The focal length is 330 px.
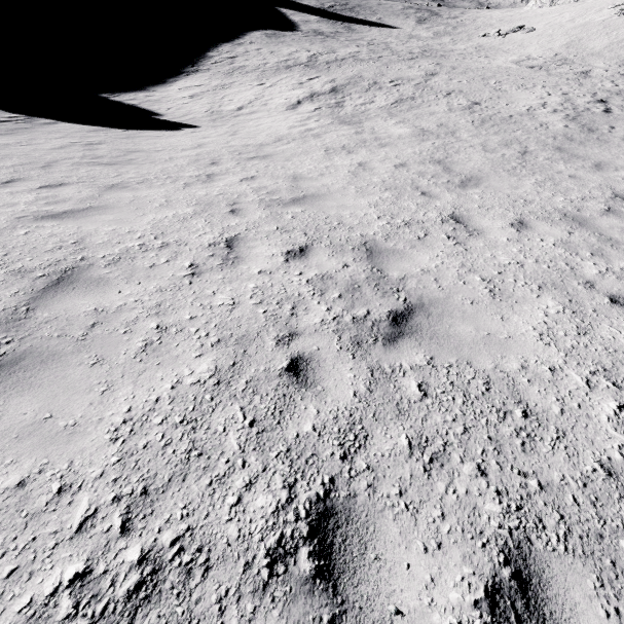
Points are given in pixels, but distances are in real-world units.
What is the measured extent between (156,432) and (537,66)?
109ft

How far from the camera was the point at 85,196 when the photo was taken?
255 inches

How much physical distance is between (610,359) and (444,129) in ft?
39.4

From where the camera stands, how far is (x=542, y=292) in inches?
168

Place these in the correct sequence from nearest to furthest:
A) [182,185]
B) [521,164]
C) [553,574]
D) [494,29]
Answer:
[553,574]
[182,185]
[521,164]
[494,29]

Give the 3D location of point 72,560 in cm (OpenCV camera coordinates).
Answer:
(-130, 135, 175)

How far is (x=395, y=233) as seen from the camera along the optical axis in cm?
566

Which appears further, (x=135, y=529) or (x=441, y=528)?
(x=441, y=528)

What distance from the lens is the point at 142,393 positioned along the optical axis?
8.79 feet

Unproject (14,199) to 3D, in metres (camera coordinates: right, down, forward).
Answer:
(-5.48, -2.06, 6.04)

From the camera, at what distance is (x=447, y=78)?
20.8 m

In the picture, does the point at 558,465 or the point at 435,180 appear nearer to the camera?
the point at 558,465

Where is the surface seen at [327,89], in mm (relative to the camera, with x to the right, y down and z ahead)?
(916, -13305, 19945)

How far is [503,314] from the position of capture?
12.8 feet

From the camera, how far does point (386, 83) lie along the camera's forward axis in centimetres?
2021

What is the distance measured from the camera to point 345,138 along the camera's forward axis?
38.5ft

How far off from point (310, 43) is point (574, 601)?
136 ft

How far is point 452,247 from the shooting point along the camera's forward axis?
5.27 m

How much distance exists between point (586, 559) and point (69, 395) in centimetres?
371

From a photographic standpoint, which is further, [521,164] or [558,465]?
[521,164]

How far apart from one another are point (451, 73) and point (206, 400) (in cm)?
2722

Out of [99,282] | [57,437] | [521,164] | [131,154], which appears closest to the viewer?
[57,437]

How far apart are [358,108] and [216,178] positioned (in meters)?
11.6
